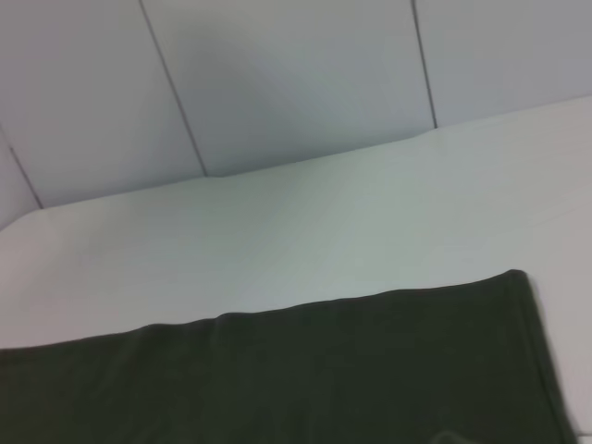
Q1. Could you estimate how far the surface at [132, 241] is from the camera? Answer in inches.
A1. 31.4 inches

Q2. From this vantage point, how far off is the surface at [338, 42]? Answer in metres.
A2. 0.840 metres

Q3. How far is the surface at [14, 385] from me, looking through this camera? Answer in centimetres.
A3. 51.8 centimetres

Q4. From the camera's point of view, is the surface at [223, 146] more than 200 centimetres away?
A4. no

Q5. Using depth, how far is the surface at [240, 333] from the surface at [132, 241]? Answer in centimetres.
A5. 36.5 centimetres

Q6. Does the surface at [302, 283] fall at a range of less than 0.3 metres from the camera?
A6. no

